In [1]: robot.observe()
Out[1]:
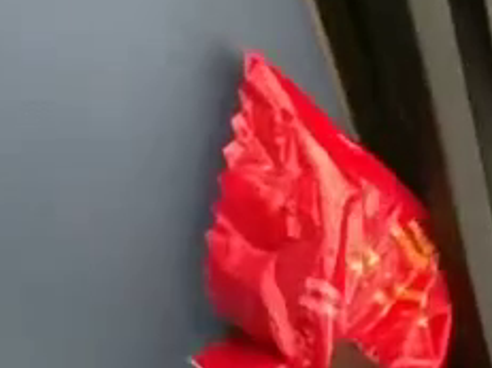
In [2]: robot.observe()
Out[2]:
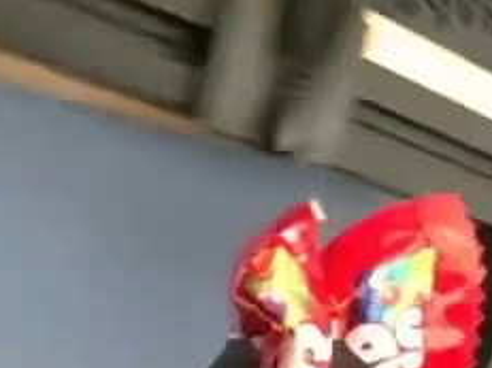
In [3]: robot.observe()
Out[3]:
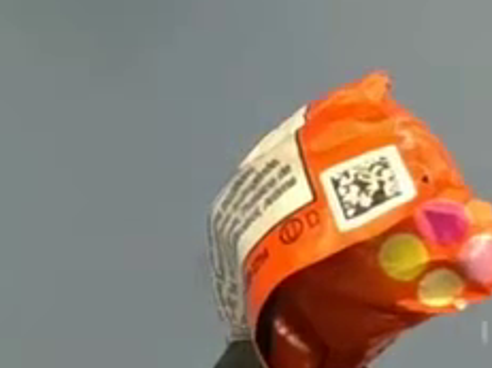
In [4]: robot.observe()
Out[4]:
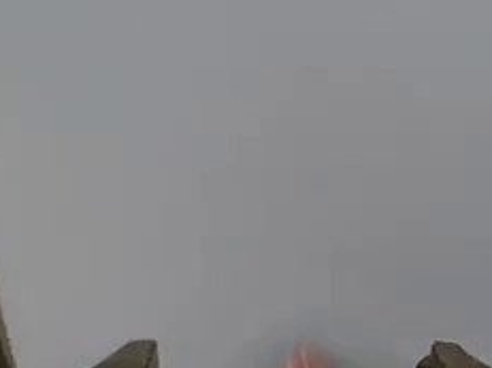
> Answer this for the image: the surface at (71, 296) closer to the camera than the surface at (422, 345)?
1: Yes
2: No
2
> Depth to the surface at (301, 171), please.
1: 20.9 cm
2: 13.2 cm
1
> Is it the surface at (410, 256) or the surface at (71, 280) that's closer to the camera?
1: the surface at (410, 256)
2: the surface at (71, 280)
1
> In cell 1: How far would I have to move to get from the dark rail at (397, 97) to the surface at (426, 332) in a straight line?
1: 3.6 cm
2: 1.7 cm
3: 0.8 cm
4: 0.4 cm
1
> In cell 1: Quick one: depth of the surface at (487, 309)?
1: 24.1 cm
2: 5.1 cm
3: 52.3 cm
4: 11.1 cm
4
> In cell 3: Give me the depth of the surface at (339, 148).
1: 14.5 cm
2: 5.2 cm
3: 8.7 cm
3
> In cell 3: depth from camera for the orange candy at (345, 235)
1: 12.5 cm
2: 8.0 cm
2
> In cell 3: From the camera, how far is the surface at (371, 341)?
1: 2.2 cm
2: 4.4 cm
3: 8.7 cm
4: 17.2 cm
3
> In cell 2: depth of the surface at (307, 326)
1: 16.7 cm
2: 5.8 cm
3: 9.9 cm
3
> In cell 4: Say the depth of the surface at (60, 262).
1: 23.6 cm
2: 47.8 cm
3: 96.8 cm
1
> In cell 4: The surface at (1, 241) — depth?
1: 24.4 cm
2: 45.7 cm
1
